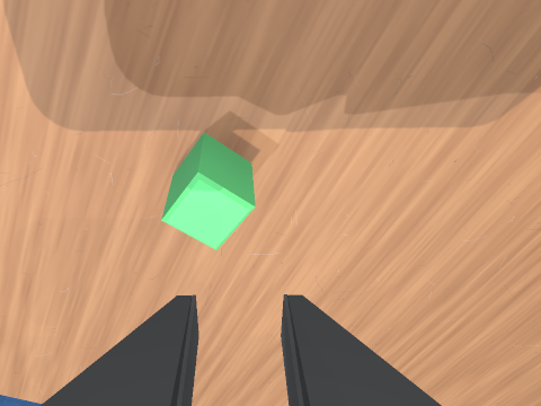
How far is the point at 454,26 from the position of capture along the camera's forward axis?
0.455 ft

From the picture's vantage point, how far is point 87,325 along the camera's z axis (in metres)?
0.204

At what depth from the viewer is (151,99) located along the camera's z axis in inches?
5.61

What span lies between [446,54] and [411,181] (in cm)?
5.0

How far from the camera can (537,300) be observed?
21.6 cm

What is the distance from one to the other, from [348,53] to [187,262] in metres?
0.112

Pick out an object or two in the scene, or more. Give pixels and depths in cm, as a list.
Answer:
- block (210, 193): 12.7 cm

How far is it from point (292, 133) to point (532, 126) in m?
0.091

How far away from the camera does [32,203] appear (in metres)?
0.162

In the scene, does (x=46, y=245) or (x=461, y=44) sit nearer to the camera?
(x=461, y=44)

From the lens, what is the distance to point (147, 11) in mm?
127

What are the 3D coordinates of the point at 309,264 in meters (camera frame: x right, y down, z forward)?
(0.018, 0.029, 0.192)

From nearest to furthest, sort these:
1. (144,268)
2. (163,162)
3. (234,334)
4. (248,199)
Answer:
1. (248,199)
2. (163,162)
3. (144,268)
4. (234,334)

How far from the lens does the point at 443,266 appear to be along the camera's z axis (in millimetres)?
199

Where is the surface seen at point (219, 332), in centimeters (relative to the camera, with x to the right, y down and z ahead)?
(-2.8, 6.9, 21.4)

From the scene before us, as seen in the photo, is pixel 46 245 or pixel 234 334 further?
pixel 234 334

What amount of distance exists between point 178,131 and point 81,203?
54 mm

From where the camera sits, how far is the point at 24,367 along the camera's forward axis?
0.719 ft
